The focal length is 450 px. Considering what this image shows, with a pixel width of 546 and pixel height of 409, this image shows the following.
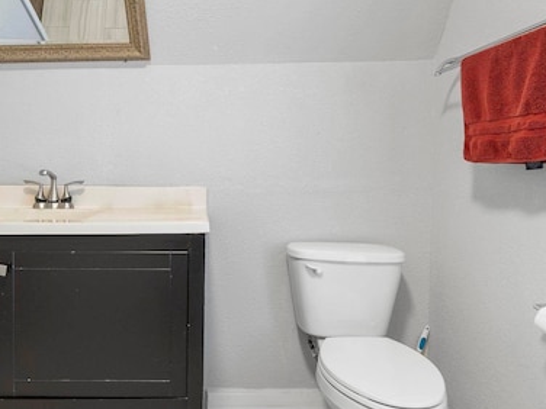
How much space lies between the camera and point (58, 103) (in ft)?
5.37

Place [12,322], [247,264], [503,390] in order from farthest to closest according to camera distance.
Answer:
[247,264], [503,390], [12,322]

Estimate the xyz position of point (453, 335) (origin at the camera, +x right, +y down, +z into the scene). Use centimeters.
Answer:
(63, 46, 174)

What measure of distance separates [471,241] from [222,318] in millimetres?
939

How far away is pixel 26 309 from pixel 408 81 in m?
1.58

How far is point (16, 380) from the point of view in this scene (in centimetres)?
118

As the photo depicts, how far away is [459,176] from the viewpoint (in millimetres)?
1699

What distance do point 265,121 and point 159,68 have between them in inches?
18.3

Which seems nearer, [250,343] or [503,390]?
[503,390]

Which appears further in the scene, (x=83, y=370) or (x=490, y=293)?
(x=490, y=293)

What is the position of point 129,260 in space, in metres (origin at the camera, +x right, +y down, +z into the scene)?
(-0.40, 0.16, 1.22)

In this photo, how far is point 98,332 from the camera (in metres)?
1.21

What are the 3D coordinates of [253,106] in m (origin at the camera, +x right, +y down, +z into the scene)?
(-0.08, -0.39, 1.75)

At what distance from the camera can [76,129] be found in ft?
5.43

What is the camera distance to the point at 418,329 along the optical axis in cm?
192

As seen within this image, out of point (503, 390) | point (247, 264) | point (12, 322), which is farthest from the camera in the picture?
point (247, 264)

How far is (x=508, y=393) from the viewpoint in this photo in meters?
1.45

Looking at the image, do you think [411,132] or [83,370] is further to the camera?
[411,132]

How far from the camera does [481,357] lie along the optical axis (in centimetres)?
158

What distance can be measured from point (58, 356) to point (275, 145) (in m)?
1.06

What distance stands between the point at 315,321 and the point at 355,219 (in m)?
0.44

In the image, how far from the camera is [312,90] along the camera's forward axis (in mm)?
1785

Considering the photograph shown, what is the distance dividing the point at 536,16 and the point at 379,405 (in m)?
1.11
